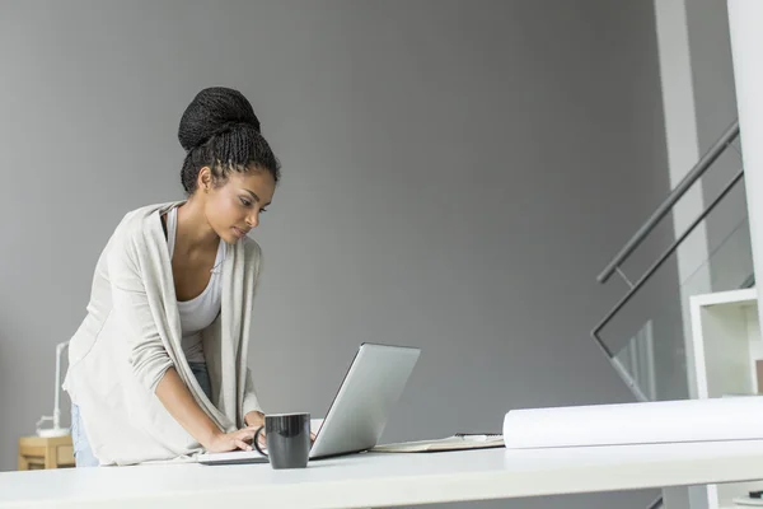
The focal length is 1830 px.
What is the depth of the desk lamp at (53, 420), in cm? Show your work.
Endpoints: (57, 343), (58, 436)
Actual span ≈ 38.7 cm
Apparent span = √((58 − 57)² + (436 − 343)²) = 93 px
Depth = focal length × actual span ÷ apparent span = 1830 × 38.7 ÷ 93 = 761.5 cm
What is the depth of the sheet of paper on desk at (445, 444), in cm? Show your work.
Endpoints: (370, 449), (504, 441)
Actual span ≈ 27.3 cm
Apparent span = √((504 − 370)² + (449 − 441)²) = 134 px
Depth = focal length × actual span ÷ apparent span = 1830 × 27.3 ÷ 134 = 372.8 cm
